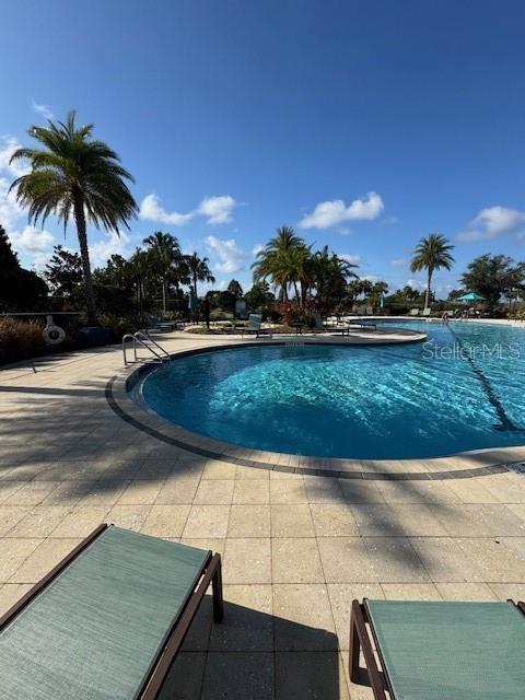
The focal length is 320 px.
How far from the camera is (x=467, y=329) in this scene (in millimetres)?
27391

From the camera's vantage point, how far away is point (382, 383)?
33.4 feet

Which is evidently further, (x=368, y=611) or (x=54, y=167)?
(x=54, y=167)

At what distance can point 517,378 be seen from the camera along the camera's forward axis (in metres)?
10.8

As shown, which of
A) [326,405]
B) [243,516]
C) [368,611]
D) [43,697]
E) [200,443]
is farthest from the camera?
[326,405]

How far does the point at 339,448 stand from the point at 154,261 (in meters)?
34.2

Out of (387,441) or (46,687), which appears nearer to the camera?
(46,687)

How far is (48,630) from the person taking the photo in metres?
1.54

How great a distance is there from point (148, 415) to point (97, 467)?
1932mm

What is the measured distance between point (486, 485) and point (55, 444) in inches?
227

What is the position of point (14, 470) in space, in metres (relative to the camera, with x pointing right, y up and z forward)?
(-3.13, -1.53, 4.06)

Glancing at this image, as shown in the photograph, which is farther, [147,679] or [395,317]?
[395,317]

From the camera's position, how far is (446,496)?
347 cm

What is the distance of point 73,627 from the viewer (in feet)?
5.12

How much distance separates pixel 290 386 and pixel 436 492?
21.2ft

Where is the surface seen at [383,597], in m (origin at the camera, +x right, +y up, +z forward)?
(0.85, -1.74, 2.26)

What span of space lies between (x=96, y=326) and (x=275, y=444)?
13038 millimetres

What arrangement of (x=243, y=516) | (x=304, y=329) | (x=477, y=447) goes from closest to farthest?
(x=243, y=516), (x=477, y=447), (x=304, y=329)

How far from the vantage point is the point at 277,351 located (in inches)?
596

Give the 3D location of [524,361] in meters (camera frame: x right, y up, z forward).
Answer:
(10.96, -0.48, 13.45)

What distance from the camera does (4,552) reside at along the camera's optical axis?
8.85 ft

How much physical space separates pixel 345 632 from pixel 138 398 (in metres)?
6.91

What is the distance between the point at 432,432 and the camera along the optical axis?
6801 mm
